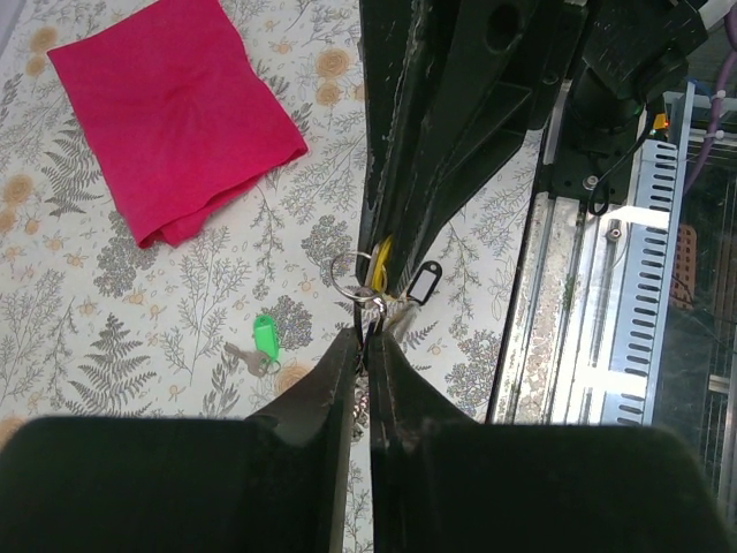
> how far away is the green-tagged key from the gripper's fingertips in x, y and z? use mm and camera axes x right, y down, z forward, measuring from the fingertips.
(-101, 26, 296)
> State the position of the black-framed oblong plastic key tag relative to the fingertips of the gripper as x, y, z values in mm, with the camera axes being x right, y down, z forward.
(57, -19, 284)
